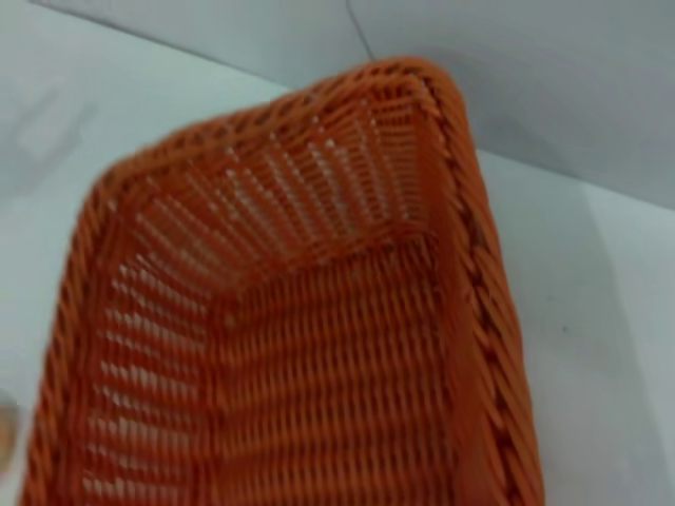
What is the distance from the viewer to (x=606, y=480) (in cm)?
27.4

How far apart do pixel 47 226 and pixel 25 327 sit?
0.081 m

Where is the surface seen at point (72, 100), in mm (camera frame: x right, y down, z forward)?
(-230, -130, 543)

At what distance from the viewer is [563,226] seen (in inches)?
13.13

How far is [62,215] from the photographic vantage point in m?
0.478

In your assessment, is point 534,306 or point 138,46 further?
point 138,46

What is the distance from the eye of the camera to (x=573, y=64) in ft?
0.854

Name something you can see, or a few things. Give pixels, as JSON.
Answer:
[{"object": "basket", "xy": [317, 349]}]

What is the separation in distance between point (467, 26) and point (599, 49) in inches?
2.28

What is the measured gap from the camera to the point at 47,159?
20.37 inches

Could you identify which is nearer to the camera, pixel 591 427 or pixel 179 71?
pixel 591 427

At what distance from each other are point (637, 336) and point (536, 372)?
0.048m

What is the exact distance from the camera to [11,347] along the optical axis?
0.437 metres

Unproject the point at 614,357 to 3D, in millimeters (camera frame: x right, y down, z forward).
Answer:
(123, 47, 295)

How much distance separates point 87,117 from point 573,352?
417 mm

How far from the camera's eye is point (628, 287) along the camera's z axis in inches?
12.11

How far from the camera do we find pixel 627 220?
32.2 centimetres
